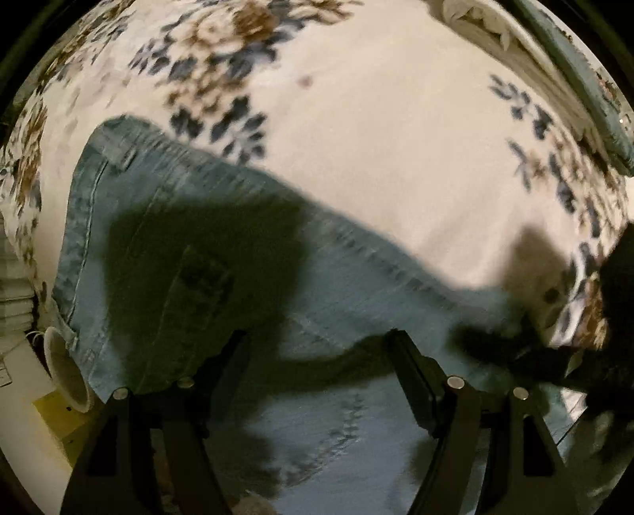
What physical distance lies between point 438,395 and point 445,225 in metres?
0.11

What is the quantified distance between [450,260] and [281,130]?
141 millimetres

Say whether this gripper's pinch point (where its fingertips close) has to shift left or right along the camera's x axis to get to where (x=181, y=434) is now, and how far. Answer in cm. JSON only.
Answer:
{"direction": "left", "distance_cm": 3.8}

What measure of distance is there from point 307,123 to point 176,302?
13.9 cm

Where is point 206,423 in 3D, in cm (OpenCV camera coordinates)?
(-3.7, 5.1, 6.1)

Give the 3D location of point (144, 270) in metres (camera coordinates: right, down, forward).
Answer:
(-0.112, 0.001, 0.126)

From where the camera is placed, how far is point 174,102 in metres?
0.13

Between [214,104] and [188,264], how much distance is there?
0.376 feet

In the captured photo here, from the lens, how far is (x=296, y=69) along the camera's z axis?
0.13 m

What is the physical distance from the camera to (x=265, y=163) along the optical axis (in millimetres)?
136

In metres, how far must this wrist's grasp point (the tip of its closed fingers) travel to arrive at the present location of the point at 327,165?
0.10

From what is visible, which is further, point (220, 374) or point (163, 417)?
point (220, 374)

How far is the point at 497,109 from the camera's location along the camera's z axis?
0.471 ft

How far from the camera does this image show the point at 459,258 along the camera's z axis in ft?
0.48

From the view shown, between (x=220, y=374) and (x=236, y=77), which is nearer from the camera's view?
(x=220, y=374)

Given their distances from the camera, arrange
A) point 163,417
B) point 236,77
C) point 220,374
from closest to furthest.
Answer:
point 163,417 → point 220,374 → point 236,77

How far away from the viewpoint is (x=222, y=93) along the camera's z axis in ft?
0.43

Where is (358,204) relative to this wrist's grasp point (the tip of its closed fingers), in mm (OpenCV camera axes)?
(24, -74, 11)

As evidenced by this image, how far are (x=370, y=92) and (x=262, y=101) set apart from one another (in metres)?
0.08

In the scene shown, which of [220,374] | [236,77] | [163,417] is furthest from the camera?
[236,77]

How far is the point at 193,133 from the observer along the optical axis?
5.22 inches

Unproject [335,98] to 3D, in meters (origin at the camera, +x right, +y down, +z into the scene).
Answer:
(0.011, -0.116, 0.136)

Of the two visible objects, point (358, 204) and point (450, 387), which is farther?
point (358, 204)

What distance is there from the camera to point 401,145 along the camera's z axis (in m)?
0.14

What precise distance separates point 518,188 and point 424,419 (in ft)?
0.64

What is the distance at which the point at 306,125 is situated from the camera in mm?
136
